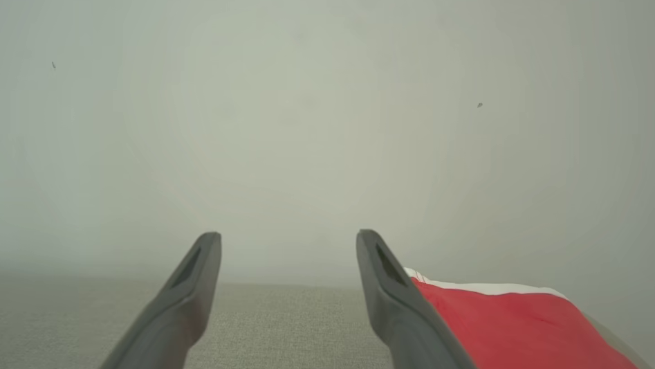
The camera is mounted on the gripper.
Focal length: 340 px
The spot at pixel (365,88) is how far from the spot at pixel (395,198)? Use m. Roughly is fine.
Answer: Looks like 0.16 meters.
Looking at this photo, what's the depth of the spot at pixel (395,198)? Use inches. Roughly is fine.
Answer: The spot at pixel (395,198) sits about 20 inches away.
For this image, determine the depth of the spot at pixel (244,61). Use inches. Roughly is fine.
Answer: 17 inches or so.
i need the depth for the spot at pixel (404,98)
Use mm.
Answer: Estimated at 457 millimeters.
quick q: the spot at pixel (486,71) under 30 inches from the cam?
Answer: Yes
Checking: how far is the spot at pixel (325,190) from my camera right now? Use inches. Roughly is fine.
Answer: I'd estimate 19 inches.
